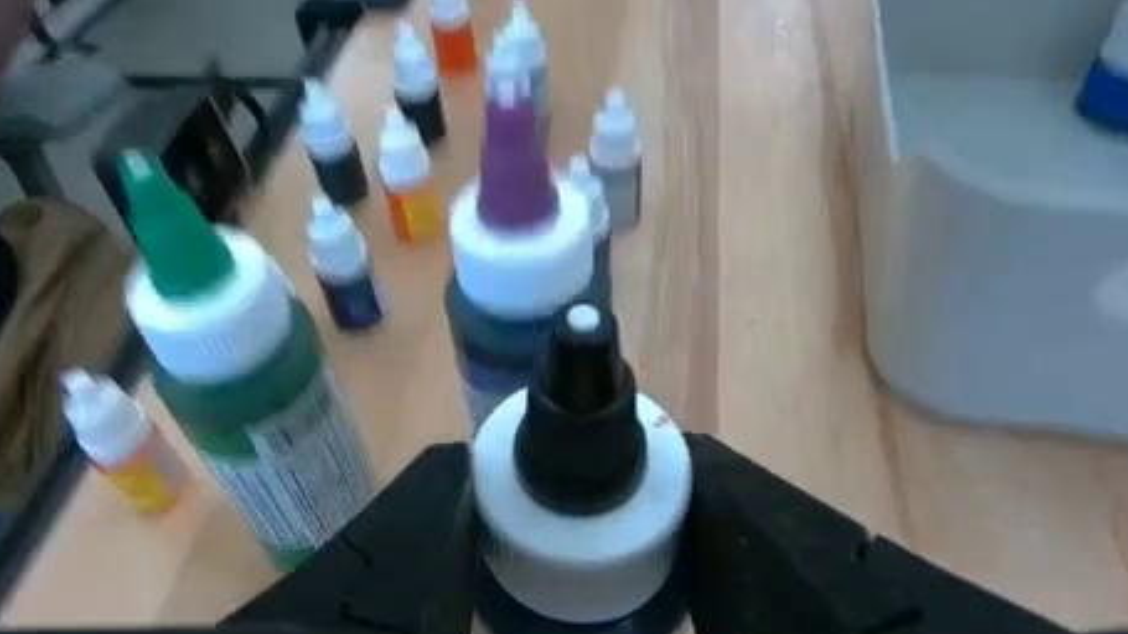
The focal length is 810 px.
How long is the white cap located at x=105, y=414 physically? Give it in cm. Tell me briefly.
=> It measures roughly 2.5 cm.
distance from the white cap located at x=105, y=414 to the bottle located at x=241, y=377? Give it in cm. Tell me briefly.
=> Close to 7.5 cm.
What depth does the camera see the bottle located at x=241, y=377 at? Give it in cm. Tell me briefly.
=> Around 15.1 cm.
